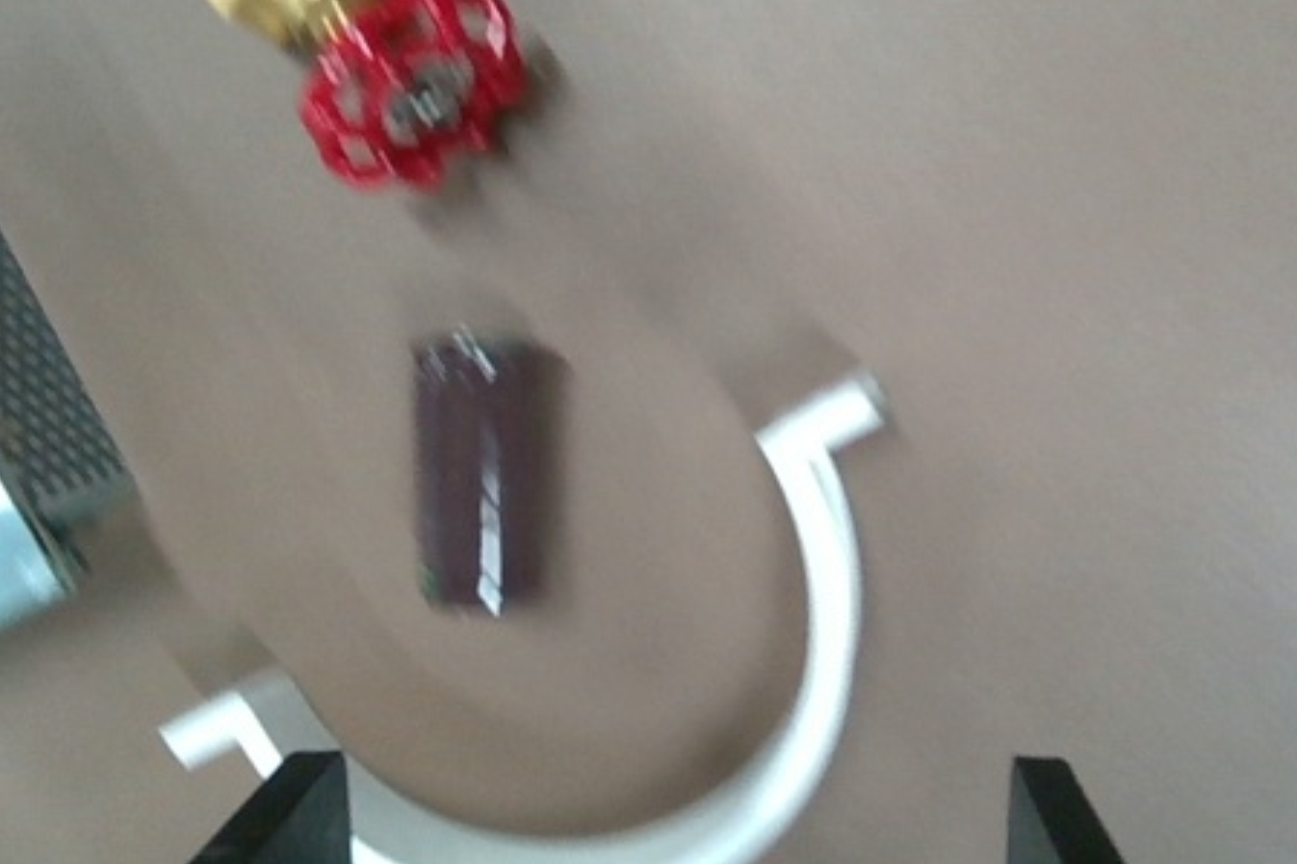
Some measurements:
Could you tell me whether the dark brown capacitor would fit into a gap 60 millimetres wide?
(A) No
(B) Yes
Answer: B
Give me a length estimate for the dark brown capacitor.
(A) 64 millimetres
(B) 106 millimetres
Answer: A
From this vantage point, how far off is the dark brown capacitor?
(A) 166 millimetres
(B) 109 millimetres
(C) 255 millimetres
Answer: C
